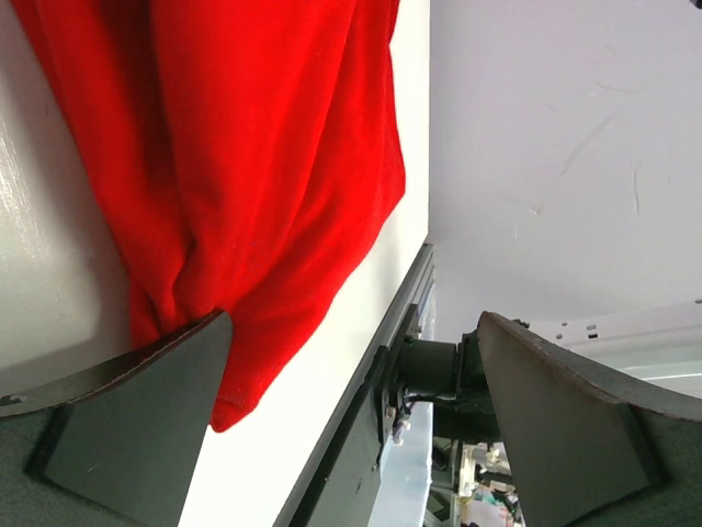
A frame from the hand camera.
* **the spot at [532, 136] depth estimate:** 65 cm
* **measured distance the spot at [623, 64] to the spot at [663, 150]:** 13 cm
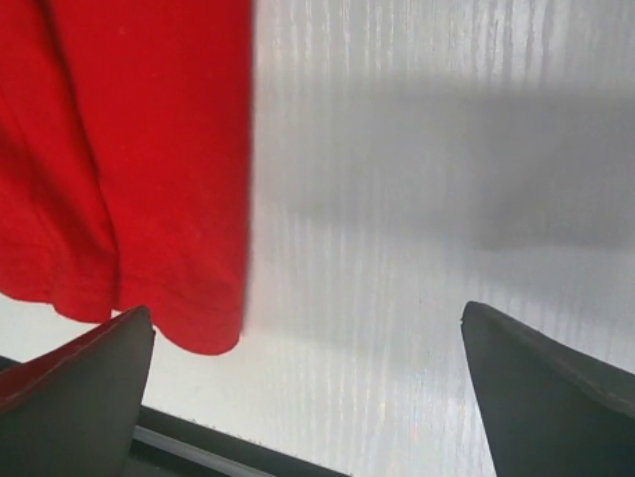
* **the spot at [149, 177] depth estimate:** 20 cm
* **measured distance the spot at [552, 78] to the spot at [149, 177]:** 14 cm
